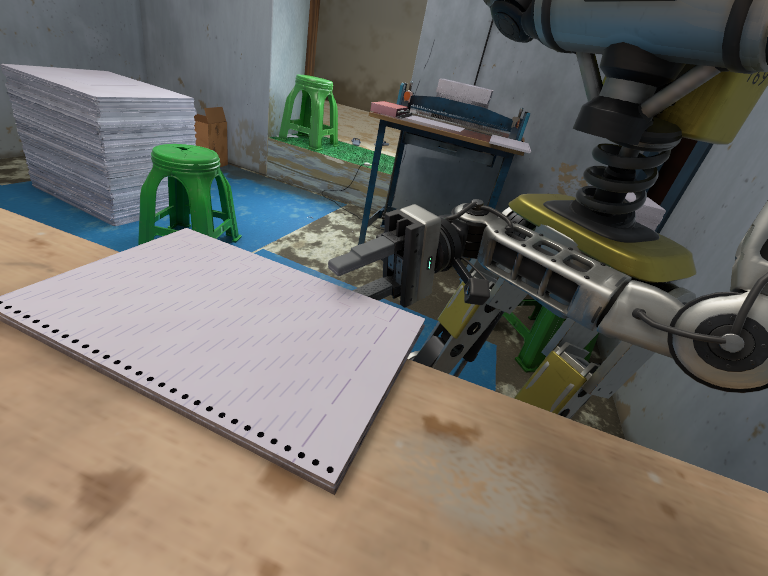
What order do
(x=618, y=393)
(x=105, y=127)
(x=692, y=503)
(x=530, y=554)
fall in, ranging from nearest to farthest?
(x=530, y=554), (x=692, y=503), (x=618, y=393), (x=105, y=127)

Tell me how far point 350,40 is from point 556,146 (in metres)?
4.519

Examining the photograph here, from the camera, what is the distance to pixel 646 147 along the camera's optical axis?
501mm

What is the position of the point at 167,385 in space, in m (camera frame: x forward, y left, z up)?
(0.261, 0.148, -0.067)

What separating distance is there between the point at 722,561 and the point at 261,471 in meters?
0.296

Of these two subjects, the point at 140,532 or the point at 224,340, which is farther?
the point at 224,340

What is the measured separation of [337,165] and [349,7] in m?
3.874

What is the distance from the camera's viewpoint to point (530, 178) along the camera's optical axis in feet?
8.466

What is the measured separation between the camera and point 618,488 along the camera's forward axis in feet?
0.898

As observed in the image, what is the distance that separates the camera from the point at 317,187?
126.73 inches

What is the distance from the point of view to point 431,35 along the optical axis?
2.449m

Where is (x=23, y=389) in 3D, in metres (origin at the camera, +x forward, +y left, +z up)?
(0.249, 0.235, -0.066)

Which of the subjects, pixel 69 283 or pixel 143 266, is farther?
pixel 143 266

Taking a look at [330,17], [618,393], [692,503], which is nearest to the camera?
[692,503]

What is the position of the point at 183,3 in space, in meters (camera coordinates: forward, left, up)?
(2.984, 1.565, 2.221)

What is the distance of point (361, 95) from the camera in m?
5.923

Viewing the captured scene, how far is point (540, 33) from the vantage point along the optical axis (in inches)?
21.73

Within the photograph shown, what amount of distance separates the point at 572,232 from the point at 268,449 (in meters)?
0.535

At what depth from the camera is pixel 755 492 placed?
0.295 m

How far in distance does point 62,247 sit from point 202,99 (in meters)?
3.512

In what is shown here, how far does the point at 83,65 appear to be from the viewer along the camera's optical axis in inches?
113.43

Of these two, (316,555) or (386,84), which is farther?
(386,84)

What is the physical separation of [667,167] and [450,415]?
2685 mm
